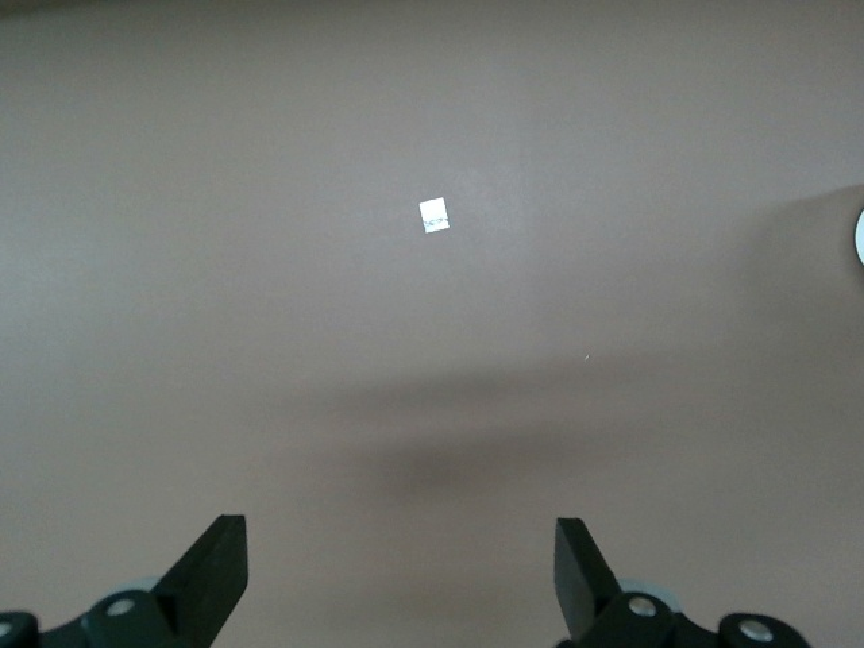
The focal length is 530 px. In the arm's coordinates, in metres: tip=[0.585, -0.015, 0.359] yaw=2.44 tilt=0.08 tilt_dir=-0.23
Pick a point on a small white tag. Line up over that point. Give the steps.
Small white tag: pixel (434, 209)
Spot straight below the gripper: (452, 345)
Offset right in the image ≈ -0.016 m
Offset up in the image ≈ 0.135 m
Image right, in the arm's axes = (cos(yaw), sin(yaw)) = (cos(2.44), sin(2.44)) = (-0.764, 0.645)
Image up, in the arm's axes = (-sin(yaw), cos(yaw)) = (-0.645, -0.764)
Move = offset right × image right + offset up × image up = -0.016 × (-0.764, 0.645) + 0.135 × (-0.645, -0.764) = (-0.075, -0.113) m
Target = tip + move = (0.585, -0.015) + (-0.075, -0.113) = (0.510, -0.128) m
Length of the move = √((-0.075)² + (-0.113)²) = 0.136 m
Already lined up (within 0.02 m)? 0.136 ≥ 0.02, so no
